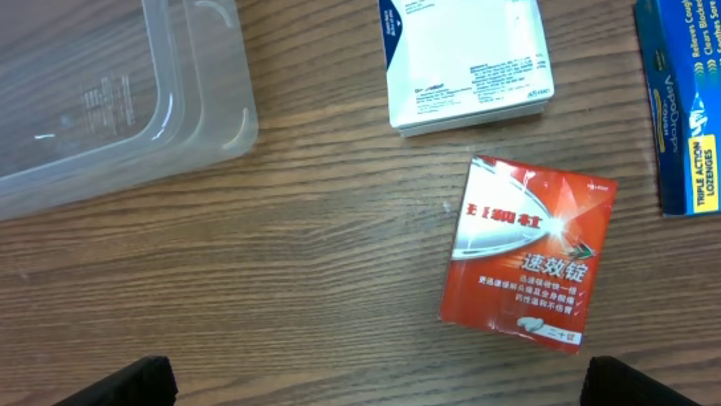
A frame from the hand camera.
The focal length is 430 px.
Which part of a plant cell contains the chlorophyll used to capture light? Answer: The chloroplast
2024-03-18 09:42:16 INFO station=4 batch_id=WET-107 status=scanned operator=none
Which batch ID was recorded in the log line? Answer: The batch ID recorded was WET-107.
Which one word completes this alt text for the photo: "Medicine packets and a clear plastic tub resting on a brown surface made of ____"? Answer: Wood
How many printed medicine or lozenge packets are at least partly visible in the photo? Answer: Three packets
Does the red box at x=522, y=251 measure wider than 1 inch across? Return JSON. Answer: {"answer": true}
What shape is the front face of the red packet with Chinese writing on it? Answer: A rectangle
